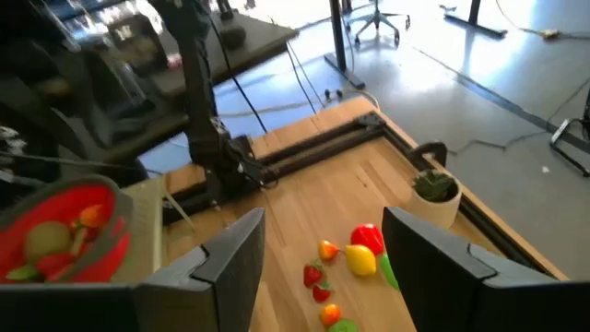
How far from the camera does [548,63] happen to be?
2197mm

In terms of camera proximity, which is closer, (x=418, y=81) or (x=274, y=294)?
(x=274, y=294)

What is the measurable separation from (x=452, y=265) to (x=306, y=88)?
2703mm

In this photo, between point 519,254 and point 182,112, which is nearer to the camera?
point 519,254

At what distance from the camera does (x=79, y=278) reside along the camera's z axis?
0.339m

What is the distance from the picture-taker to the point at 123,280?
38.9 cm

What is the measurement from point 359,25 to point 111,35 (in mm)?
3477

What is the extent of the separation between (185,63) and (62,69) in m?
0.337

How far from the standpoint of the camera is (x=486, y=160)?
5.510 feet

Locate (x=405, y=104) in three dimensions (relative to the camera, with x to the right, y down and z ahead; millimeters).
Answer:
(778, -459, 2219)

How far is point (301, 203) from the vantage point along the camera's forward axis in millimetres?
618

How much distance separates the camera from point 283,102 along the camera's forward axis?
8.428ft

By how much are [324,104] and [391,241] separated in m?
2.378

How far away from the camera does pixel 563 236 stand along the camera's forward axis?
4.209 ft

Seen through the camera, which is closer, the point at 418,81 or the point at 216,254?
the point at 216,254

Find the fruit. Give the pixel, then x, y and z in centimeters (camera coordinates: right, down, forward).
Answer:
(355, 256), at (8.7, 14.3, 47.3)

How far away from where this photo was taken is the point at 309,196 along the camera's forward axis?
2.055ft

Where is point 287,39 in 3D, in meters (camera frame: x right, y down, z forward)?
(-0.042, -0.401, 0.941)
